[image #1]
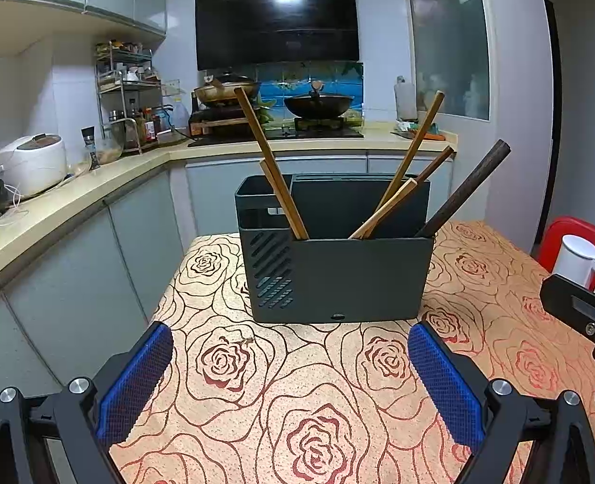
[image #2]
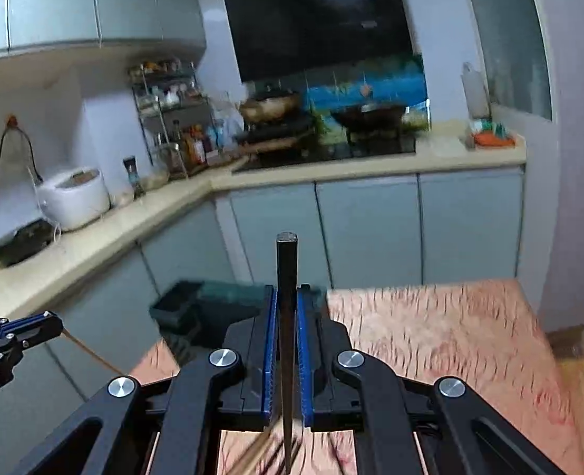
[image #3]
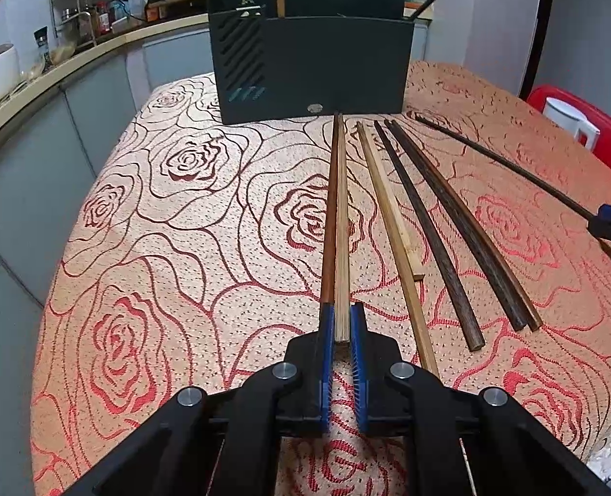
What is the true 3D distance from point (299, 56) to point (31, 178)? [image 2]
approx 53.3 inches
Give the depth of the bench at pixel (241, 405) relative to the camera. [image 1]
Approximately 9.6 inches.
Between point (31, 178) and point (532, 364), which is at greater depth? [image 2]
Probably point (31, 178).
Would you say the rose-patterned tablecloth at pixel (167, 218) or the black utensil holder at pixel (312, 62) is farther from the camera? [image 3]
The black utensil holder is more distant.
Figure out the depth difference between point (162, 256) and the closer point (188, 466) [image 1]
Roughly 35.2 inches farther from the camera.
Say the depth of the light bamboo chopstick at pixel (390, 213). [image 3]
Close to 7.6 inches.
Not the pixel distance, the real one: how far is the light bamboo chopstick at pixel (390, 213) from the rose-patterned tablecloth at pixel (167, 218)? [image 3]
Straight line: 6.2 inches.
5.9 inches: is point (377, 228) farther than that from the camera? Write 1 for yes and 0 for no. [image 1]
1
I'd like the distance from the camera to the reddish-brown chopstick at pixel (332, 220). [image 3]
I'd estimate 7.6 inches.
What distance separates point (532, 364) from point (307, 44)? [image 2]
Roughly 57.7 inches.
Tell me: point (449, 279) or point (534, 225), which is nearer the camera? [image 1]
Point (449, 279).
